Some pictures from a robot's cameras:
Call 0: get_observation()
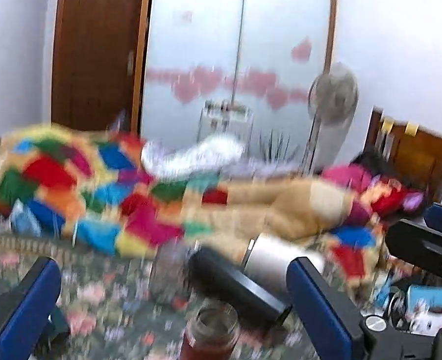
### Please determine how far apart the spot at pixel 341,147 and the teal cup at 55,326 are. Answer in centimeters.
227 cm.

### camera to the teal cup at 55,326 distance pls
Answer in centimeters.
32 cm.

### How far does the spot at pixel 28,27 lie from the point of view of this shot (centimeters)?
197 cm.

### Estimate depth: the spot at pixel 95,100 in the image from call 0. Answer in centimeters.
272 cm.

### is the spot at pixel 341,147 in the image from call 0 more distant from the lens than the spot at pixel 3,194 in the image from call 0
Yes.

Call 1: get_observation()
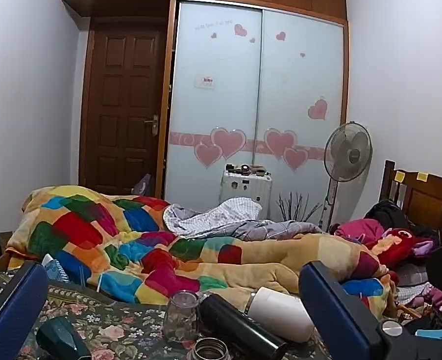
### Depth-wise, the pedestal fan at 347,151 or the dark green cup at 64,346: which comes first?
The dark green cup.

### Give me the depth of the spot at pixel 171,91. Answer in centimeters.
235 cm.

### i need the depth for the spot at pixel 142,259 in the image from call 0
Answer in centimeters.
68 cm.

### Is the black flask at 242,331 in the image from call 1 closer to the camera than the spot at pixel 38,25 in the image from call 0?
Yes.

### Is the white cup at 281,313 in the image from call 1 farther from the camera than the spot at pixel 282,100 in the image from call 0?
No.

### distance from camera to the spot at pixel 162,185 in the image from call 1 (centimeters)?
246 cm.

